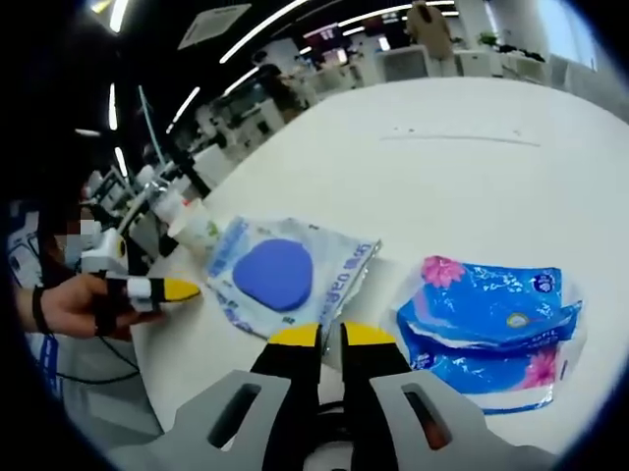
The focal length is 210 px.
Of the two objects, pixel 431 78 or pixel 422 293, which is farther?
pixel 431 78

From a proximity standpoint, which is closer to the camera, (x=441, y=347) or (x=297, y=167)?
(x=441, y=347)

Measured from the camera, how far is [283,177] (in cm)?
37.6

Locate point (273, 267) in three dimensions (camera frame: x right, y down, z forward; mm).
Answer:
(-49, 36, 201)

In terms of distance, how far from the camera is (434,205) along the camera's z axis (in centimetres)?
18.6

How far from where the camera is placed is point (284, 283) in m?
0.18

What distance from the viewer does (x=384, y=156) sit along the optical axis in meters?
0.28

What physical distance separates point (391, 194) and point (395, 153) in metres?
0.10

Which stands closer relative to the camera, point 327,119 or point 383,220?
point 383,220

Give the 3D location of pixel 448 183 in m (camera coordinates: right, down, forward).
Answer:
(0.139, -0.053, 0.197)

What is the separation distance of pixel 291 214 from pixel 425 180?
0.18 m

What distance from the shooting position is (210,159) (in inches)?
62.90

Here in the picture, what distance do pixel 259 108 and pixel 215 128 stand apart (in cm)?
111.8

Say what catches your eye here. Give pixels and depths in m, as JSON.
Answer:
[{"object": "wipe pack", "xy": [280, 275], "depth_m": 0.190}]

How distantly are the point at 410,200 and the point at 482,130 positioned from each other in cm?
21.3

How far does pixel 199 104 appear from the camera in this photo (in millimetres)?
3418

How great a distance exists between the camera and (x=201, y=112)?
351.4cm

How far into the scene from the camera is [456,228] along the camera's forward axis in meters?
0.16
